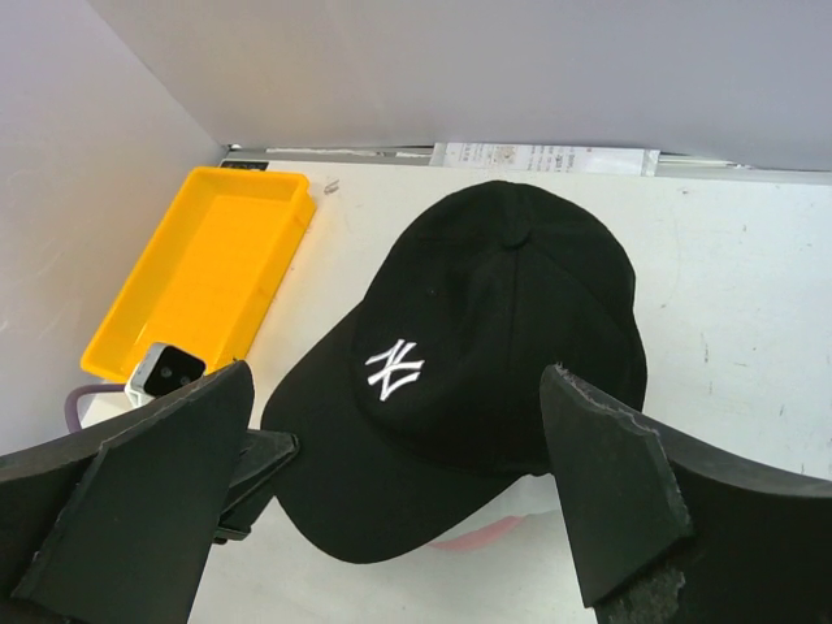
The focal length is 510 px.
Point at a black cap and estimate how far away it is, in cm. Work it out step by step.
Position in the image: (411, 408)
Opposite edges: (276, 488), (621, 247)
Span in pixels = √((621 − 276)² + (488 − 247)²) = 421 px
Actual span ≈ 24.7 cm
Depth = focal length × actual span ÷ span in pixels = 510 × 24.7 ÷ 421 = 29.9 cm
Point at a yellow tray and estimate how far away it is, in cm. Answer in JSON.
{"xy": [198, 293], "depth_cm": 81.2}
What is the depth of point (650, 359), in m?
0.550
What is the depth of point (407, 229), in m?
0.321
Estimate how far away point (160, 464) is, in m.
0.097
